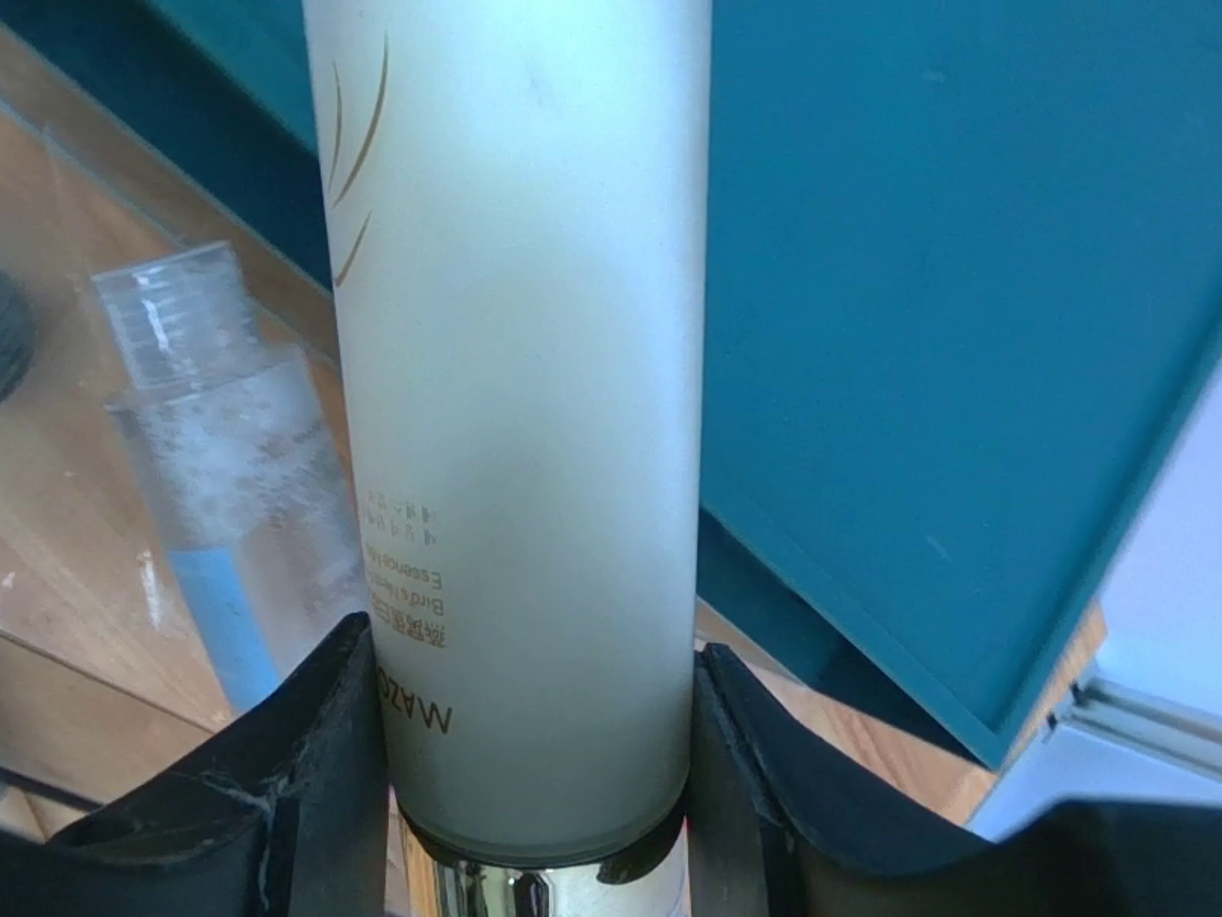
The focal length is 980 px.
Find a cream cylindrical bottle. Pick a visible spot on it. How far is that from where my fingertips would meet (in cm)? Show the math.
Where the fingertips would meet: at (548, 654), depth: about 14.9 cm
Cream cylindrical bottle: at (508, 111), depth: about 8.9 cm
Ahead = object depth - fingertip depth = 8.9 - 14.9 = -6.0 cm
Right of the fingertips: about -0.3 cm
Down from the fingertips: about -5.6 cm
Total distance = sqrt(ahead^2 + right^2 + down^2) = sqrt((-6.0)^2 + (-0.3)^2 + (-5.6)^2) = 8.2 cm
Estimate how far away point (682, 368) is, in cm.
10.6
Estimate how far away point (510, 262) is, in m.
0.093
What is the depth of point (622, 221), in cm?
9.5
